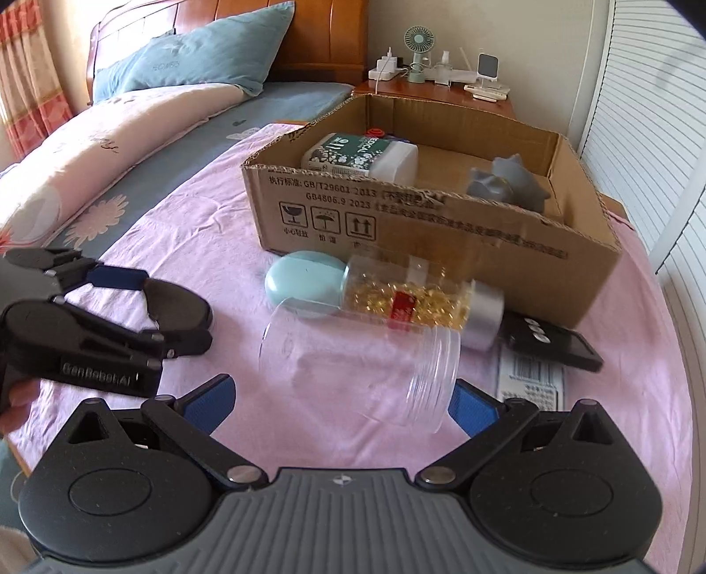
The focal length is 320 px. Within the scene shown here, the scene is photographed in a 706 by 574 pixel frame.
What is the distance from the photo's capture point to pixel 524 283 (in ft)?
0.58

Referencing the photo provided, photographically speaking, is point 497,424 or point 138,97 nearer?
point 497,424

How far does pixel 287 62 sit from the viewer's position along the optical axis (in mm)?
926

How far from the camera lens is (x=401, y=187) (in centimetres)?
17.2

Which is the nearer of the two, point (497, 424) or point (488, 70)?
point (497, 424)

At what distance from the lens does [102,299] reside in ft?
0.76

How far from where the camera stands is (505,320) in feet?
0.60

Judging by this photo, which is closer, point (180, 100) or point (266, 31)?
point (180, 100)

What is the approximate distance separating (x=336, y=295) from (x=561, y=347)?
0.14 m

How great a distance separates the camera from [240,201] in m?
0.30

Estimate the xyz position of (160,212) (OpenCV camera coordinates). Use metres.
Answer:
(-0.195, -0.098, 0.308)

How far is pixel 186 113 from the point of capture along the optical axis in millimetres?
650

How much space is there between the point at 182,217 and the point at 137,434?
27.7cm

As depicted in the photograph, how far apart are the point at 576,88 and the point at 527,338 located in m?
1.25

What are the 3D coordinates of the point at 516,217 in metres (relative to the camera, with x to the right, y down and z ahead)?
(0.093, -0.045, 0.152)

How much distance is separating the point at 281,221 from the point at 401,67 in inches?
41.67

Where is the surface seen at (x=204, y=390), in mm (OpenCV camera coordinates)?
(-47, 30, 104)

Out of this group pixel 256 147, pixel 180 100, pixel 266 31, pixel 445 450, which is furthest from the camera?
pixel 266 31

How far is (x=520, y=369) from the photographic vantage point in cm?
16.9

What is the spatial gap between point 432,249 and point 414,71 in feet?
3.23

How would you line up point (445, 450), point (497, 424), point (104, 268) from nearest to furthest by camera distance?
point (497, 424) < point (445, 450) < point (104, 268)

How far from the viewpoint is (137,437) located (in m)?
0.07

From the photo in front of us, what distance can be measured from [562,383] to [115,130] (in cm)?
82.1
